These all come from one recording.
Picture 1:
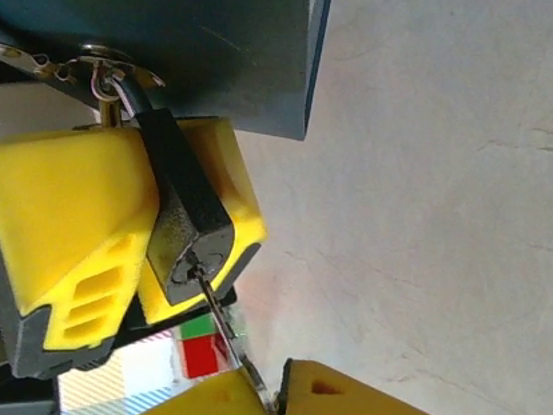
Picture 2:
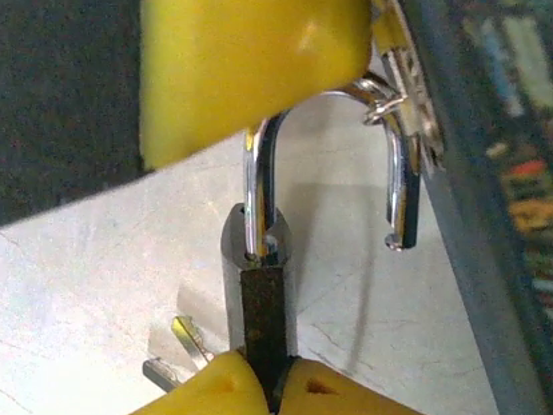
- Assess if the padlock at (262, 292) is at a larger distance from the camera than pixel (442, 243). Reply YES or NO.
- NO
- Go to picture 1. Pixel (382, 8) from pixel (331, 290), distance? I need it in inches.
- approx. 5.4 in
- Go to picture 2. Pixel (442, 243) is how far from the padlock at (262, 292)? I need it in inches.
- approx. 1.8 in
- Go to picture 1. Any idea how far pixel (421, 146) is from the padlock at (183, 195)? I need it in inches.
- approx. 4.6 in
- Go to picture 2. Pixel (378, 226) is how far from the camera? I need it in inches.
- approx. 4.6 in
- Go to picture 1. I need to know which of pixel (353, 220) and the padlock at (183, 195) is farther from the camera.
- pixel (353, 220)
